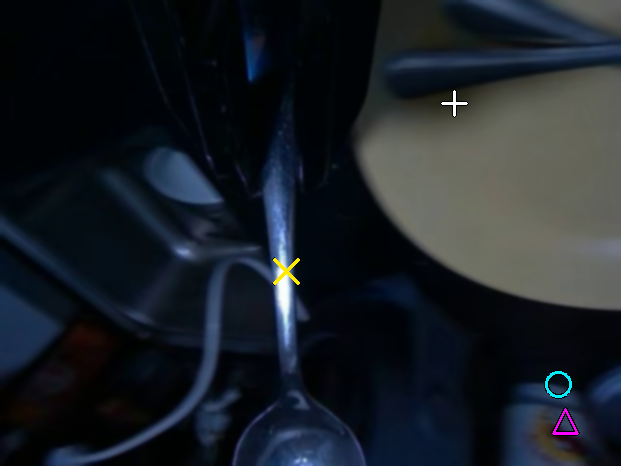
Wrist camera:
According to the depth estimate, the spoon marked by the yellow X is 12 cm from the camera.
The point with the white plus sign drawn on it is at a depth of 18 cm.
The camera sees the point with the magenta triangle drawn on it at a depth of 37 cm.
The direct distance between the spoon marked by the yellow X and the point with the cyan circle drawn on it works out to 39 cm.
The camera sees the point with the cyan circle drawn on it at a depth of 38 cm.
